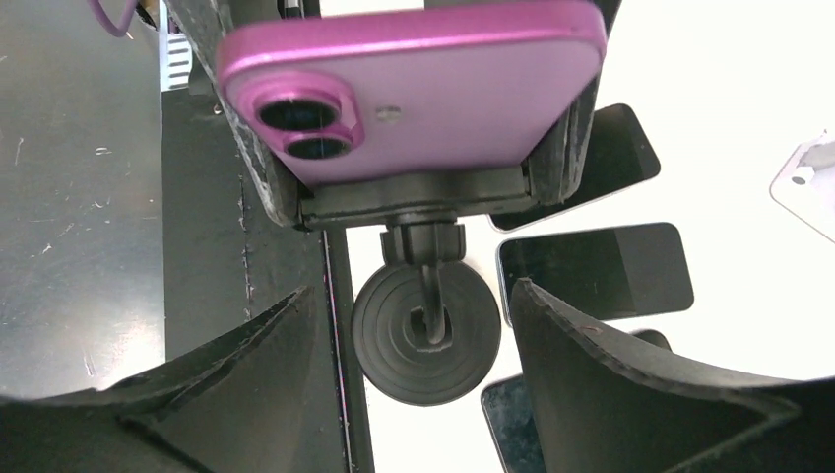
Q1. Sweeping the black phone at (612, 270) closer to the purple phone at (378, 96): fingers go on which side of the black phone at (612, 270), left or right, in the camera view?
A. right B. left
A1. A.

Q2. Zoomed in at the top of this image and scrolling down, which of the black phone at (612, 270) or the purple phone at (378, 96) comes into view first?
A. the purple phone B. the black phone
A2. A.

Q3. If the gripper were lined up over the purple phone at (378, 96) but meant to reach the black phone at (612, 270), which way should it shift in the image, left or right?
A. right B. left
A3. A.

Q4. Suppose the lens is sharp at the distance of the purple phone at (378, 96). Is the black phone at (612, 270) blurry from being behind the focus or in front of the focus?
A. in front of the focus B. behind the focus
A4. B.

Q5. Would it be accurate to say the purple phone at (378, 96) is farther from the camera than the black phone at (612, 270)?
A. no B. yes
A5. A.

